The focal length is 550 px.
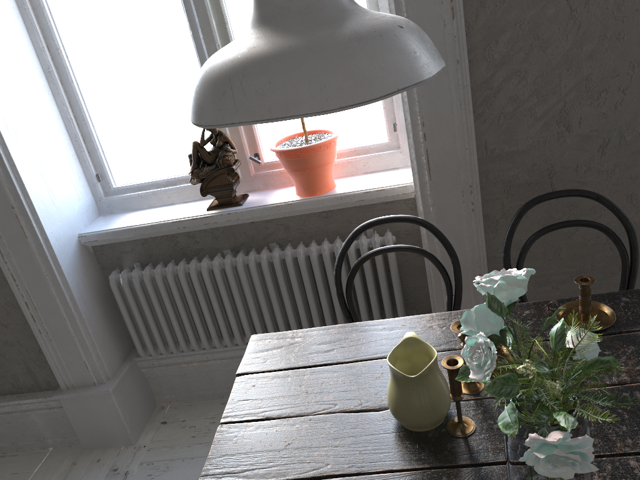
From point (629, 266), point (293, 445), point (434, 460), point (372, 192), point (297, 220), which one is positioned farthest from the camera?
point (297, 220)

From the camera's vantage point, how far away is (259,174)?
2.27 meters

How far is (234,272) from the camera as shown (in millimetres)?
2214

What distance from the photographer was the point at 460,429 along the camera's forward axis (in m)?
1.13

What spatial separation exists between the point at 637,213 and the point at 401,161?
2.81 feet

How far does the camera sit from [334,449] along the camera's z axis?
115 cm

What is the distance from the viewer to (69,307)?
2132 mm

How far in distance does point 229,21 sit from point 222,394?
160 centimetres

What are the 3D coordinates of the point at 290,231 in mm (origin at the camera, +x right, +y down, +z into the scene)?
(-210, -33, 2193)

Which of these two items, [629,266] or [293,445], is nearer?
[293,445]

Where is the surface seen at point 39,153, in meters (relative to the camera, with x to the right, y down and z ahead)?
(-1.13, -0.32, 2.05)

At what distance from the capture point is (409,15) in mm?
1598

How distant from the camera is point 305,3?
71 cm

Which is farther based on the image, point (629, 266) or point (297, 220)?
point (297, 220)

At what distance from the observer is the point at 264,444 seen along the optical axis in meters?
1.20

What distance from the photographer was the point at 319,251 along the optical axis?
2.14m

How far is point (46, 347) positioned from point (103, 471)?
56 centimetres

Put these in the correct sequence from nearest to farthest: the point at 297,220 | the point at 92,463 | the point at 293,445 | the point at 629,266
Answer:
the point at 293,445, the point at 629,266, the point at 297,220, the point at 92,463

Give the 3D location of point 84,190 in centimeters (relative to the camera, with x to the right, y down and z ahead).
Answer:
(-108, -21, 230)

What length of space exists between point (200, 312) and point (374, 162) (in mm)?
950

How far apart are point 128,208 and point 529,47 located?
5.58ft

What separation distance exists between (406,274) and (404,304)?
141 millimetres
